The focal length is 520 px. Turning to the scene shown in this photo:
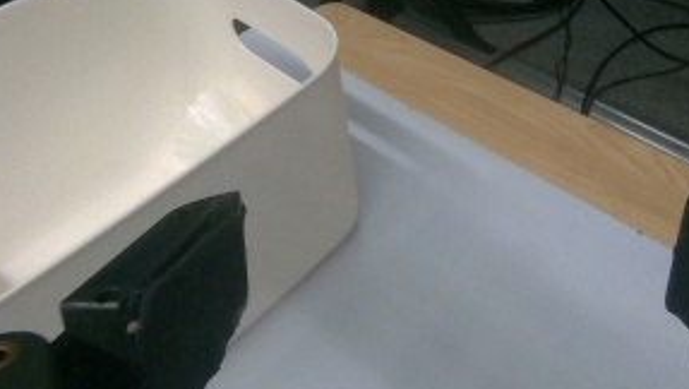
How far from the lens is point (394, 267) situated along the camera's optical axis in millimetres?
339

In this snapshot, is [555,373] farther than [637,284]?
No

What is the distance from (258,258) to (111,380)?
8.60 inches

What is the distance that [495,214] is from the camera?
0.35 metres

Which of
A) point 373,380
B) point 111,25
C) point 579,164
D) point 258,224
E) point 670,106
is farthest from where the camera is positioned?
point 670,106

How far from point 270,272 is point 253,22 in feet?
0.49

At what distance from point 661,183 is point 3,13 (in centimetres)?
44.0

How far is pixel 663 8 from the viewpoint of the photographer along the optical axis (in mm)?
1437

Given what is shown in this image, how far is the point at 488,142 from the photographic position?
42.2 centimetres

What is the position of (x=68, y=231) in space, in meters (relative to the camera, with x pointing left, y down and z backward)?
(0.191, 0.026, -0.388)

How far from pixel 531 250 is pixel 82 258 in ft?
0.83

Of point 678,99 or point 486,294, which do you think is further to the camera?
point 678,99

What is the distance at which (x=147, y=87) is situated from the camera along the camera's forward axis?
386 mm

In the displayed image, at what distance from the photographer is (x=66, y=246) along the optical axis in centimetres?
38.5

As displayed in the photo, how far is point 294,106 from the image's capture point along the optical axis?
23.7 centimetres

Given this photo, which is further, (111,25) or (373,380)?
(111,25)

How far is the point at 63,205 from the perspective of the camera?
38.7cm

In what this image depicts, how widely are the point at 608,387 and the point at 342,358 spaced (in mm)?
151

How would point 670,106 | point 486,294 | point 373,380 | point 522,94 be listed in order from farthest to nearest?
point 670,106 → point 522,94 → point 486,294 → point 373,380

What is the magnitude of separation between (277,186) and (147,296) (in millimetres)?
196

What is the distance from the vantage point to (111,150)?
392 millimetres

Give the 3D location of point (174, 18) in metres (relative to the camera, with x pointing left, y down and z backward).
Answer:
(0.114, -0.119, -0.367)

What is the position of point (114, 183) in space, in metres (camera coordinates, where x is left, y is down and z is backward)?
(0.166, -0.008, -0.401)
